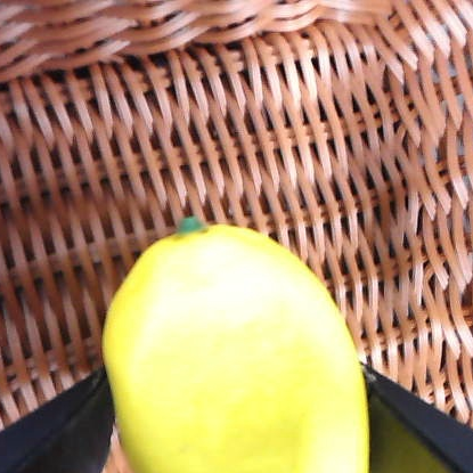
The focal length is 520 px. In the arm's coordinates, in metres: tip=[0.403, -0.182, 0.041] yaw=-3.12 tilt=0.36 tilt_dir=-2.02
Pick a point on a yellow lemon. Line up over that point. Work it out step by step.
Yellow lemon: pixel (236, 398)
Spot straight below the gripper: (233, 378)
Offset right in the picture ~ -0.005 m
Offset up in the picture ~ 0.004 m
Picture right, in the arm's axes = (cos(yaw), sin(yaw)) = (cos(-3.12), sin(-3.12)) = (-1.000, -0.022)
Picture up, in the arm's axes = (-sin(yaw), cos(yaw)) = (0.022, -1.000)
Move = offset right * picture right + offset up * picture up = -0.005 * (-1.000, -0.022) + 0.004 * (0.022, -1.000) = (0.005, -0.004) m
Target = tip + move = (0.403, -0.182) + (0.005, -0.004) = (0.408, -0.186) m
Distance to move = sqrt(0.005**2 + (-0.004)**2) = 0.006 m
Lined up to begin with (within 0.02 m)? 0.006 < 0.02, so yes
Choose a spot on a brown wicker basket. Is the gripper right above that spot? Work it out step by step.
Brown wicker basket: pixel (373, 172)
Spot straight below the gripper: (233, 378)
Offset right in the picture ~ 0.046 m
Offset up in the picture ~ 0.057 m
Picture right, in the arm's axes = (cos(yaw), sin(yaw)) = (cos(-3.12), sin(-3.12)) = (-1.000, -0.022)
Picture up, in the arm's axes = (-sin(yaw), cos(yaw)) = (0.022, -1.000)
Move = offset right * picture right + offset up * picture up = 0.046 * (-1.000, -0.022) + 0.057 * (0.022, -1.000) = (-0.045, -0.058) m
Target = tip + move = (0.403, -0.182) + (-0.045, -0.058) = (0.358, -0.240) m
Distance to move = sqrt((-0.045)**2 + (-0.058)**2) = 0.073 m
Lined up (within 0.02 m)? 0.073 >= 0.02, so no
